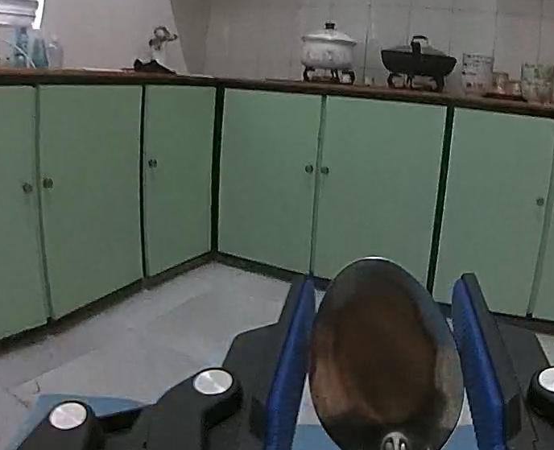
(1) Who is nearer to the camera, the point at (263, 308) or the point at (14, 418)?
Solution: The point at (14, 418)
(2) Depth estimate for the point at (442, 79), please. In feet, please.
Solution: 5.8 feet
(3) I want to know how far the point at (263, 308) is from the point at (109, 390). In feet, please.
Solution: 2.3 feet
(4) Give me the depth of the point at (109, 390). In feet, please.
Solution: 4.0 feet
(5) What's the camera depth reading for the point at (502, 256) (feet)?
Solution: 5.0 feet
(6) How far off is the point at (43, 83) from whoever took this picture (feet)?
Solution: 4.1 feet
